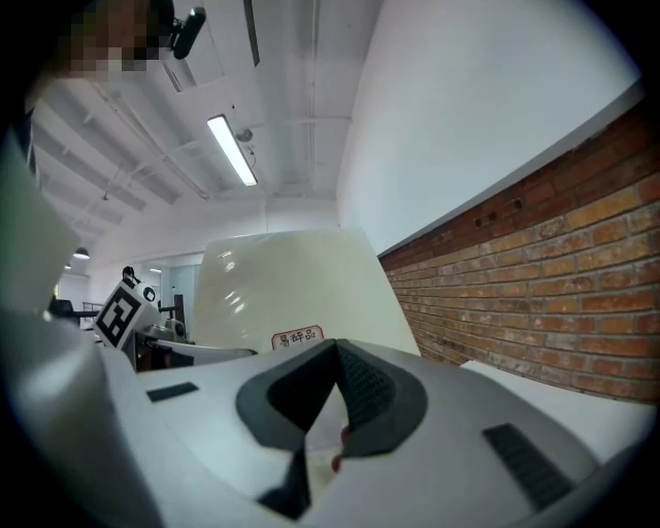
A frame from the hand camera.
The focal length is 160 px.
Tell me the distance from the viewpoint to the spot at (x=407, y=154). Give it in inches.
It's about 27.5 in away.
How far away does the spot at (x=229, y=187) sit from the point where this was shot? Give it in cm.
The camera is 271.6 cm from the spot at (x=229, y=187).
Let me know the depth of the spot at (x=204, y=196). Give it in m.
I'd say 2.693 m.
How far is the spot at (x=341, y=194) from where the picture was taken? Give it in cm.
It's 256.5 cm away.
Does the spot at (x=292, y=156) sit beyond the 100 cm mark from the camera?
yes
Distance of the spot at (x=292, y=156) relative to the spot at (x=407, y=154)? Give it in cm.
About 215.1 cm apart.
